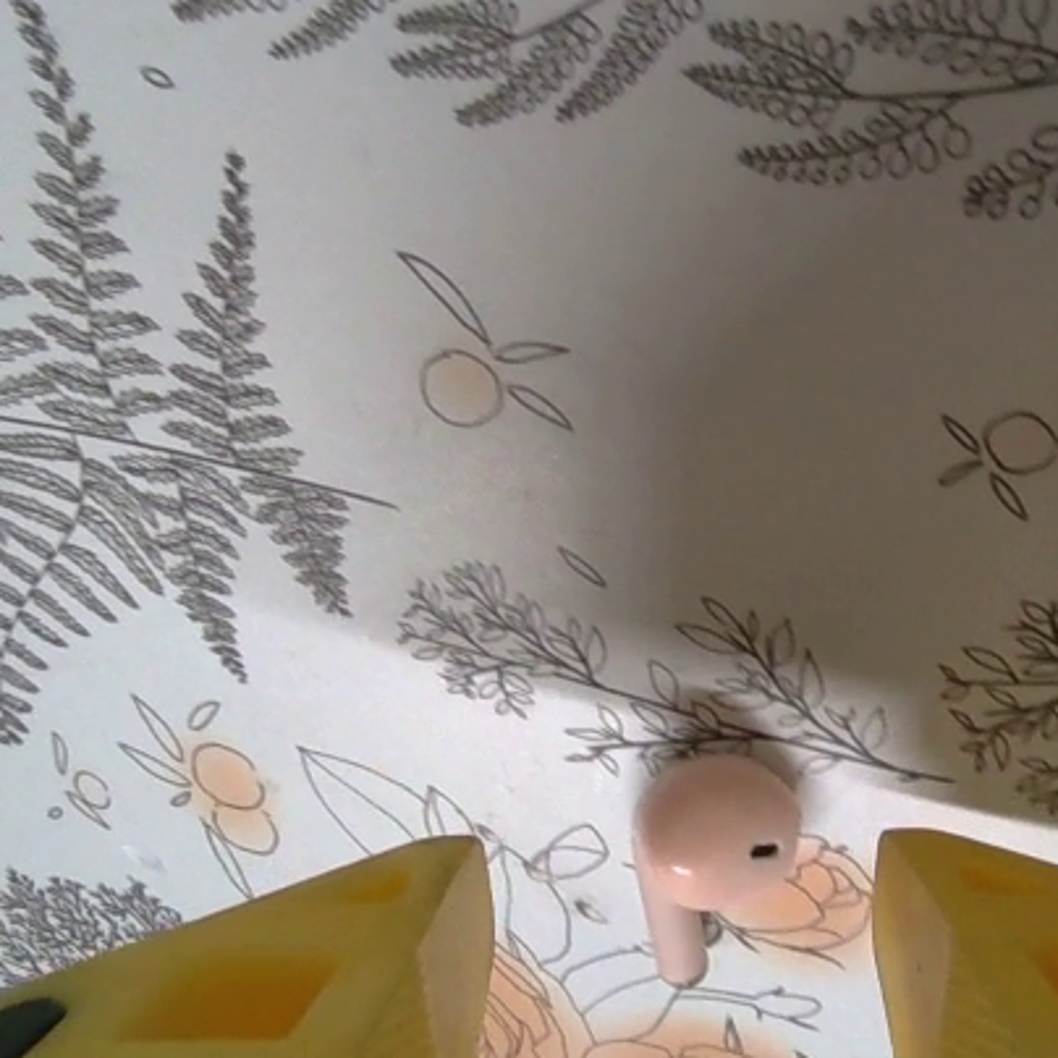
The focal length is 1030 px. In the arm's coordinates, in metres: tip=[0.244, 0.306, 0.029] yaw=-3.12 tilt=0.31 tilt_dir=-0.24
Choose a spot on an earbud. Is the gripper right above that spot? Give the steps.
Earbud: pixel (718, 828)
Spot straight below the gripper: (712, 807)
Offset right in the picture ~ 0.001 m
Offset up in the picture ~ -0.002 m
Picture right, in the arm's axes = (cos(yaw), sin(yaw)) = (cos(-3.12), sin(-3.12)) = (-1.000, -0.022)
Picture up, in the arm's axes = (-sin(yaw), cos(yaw)) = (0.022, -1.000)
Move = offset right * picture right + offset up * picture up = 0.001 * (-1.000, -0.022) + (-0.002) * (0.022, -1.000) = (-0.001, 0.002) m
Goal = tip + move = (0.244, 0.306) + (-0.001, 0.002) = (0.243, 0.308) m
Distance to move = sqrt((-0.001)**2 + 0.002**2) = 0.002 m
Lined up (within 0.02 m)? 0.002 < 0.02, so yes
